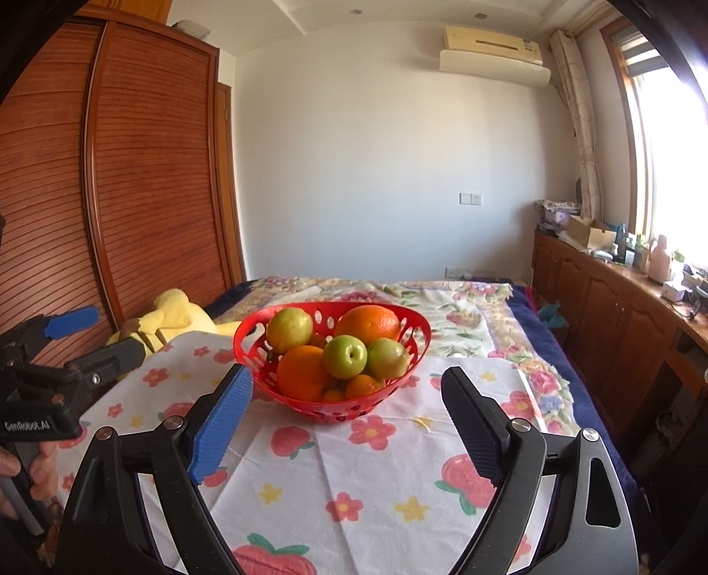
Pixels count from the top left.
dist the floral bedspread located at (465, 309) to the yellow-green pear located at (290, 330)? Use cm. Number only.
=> 98.4
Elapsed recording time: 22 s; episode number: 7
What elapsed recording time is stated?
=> 22 seconds
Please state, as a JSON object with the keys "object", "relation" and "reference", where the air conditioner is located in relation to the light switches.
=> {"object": "air conditioner", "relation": "above", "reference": "light switches"}
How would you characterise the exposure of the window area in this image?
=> The window area is strongly overexposed and appears almost entirely white.
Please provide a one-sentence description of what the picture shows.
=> The picture shows a bedroom in which a red basket of fruit stands on a patterned cloth between two gripper jaws, with a bed, a wooden wardrobe and a bright window in the surroundings.
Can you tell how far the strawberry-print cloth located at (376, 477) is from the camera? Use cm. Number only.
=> 23.6
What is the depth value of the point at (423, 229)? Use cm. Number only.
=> 199.7
